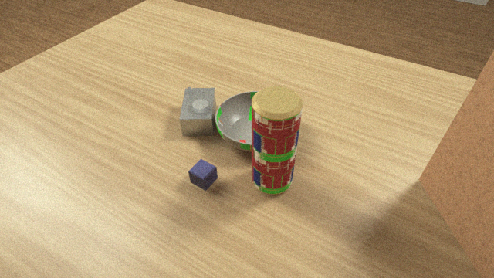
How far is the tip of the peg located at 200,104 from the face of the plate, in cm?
0.8cm.
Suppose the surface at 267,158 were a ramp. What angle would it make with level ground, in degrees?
90°.
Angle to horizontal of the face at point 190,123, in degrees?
88°.
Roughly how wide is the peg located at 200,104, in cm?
2.3cm.
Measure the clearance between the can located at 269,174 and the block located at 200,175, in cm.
4.5cm.
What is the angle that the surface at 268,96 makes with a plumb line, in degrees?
90°.
